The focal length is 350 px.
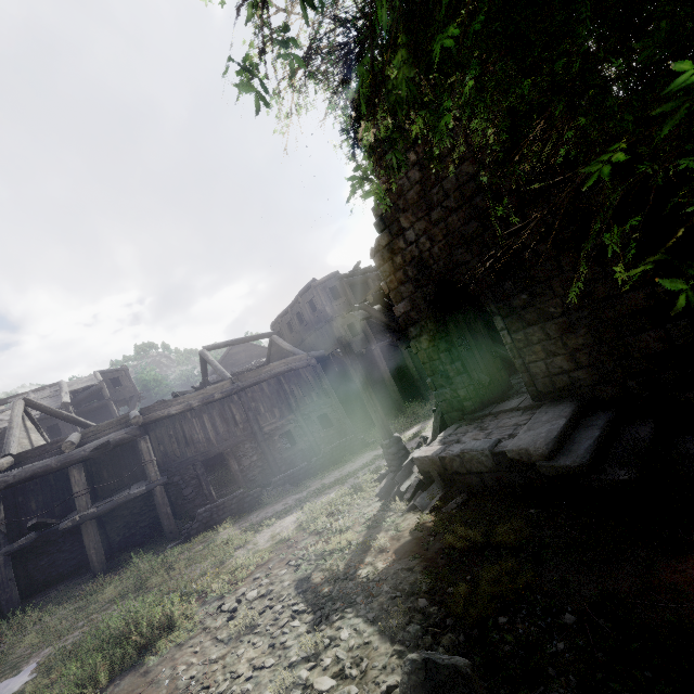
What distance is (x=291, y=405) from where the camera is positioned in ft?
63.7

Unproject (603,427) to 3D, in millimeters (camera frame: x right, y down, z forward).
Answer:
(4940, 1556, 6684)

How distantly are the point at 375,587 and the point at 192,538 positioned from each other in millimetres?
8792

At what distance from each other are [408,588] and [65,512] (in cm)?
1512

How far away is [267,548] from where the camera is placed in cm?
897

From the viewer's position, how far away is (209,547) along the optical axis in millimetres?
10547

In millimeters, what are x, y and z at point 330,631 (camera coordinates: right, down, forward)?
(-244, 4137, 5043)

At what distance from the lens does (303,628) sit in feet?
17.3

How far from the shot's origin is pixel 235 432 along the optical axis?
17.7 m

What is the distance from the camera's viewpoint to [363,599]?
5.51 m

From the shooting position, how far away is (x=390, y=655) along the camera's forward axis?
14.0 ft

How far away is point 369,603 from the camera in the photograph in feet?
17.5

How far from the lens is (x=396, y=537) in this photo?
7117 mm

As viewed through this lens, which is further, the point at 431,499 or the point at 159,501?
the point at 159,501

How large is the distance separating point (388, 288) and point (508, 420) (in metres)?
5.06

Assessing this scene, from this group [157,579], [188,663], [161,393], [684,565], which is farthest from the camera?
[161,393]

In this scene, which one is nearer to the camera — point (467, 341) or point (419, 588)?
point (419, 588)

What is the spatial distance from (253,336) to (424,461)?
18.1 m

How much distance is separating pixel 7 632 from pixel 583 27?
15184mm

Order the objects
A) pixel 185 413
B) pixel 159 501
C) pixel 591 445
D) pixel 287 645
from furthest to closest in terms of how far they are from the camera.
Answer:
pixel 185 413 > pixel 159 501 > pixel 591 445 > pixel 287 645

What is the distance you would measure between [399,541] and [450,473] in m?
2.09

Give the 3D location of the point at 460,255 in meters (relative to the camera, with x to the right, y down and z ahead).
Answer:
(2.91, -2.35, 8.90)

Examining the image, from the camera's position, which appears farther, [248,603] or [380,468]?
[380,468]
